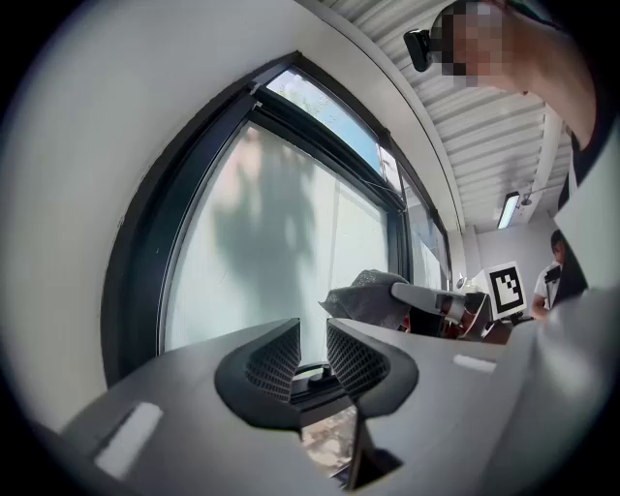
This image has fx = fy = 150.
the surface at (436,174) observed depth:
133.1 cm
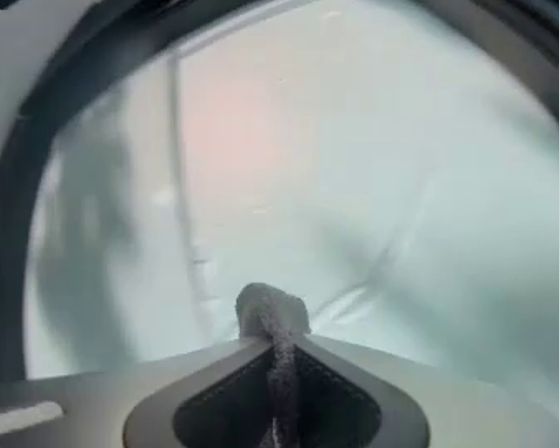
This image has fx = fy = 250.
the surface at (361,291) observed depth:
17.2 cm
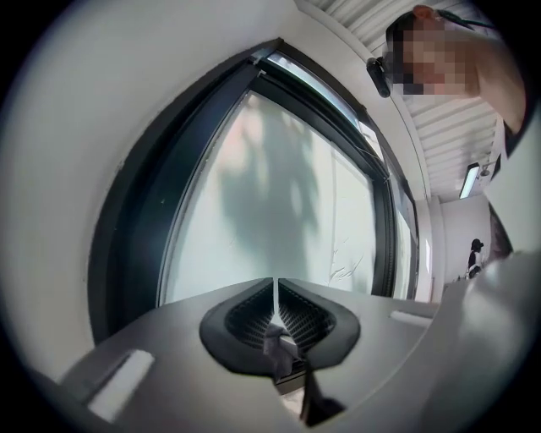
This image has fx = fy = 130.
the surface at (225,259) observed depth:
22.6 cm
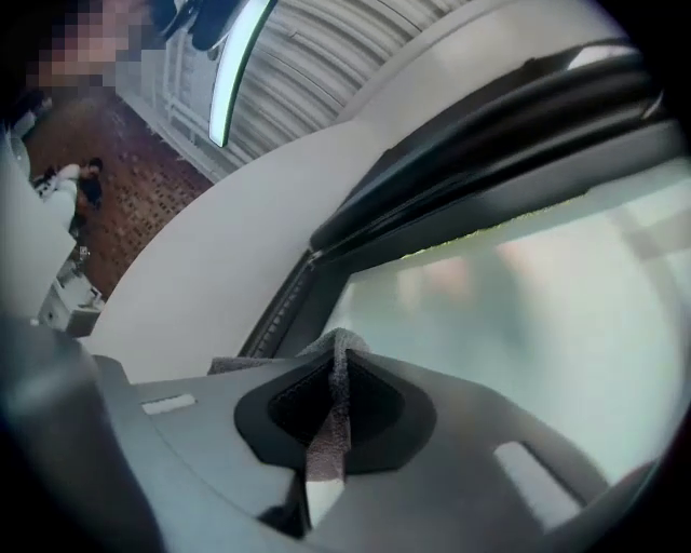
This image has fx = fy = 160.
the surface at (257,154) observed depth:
148.9 cm
